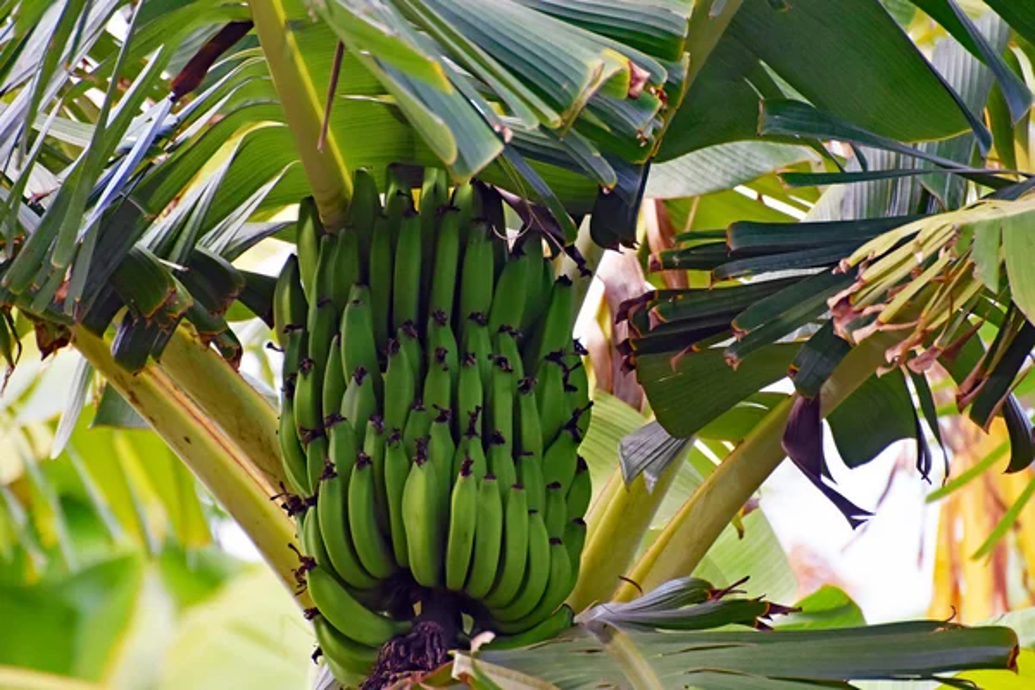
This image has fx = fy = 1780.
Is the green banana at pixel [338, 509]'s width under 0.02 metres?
No.
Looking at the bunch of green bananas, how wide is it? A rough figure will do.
0.4 metres.
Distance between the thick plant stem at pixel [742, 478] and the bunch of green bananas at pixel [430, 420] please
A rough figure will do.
0.5 metres.
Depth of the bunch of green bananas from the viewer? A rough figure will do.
2.1 metres.
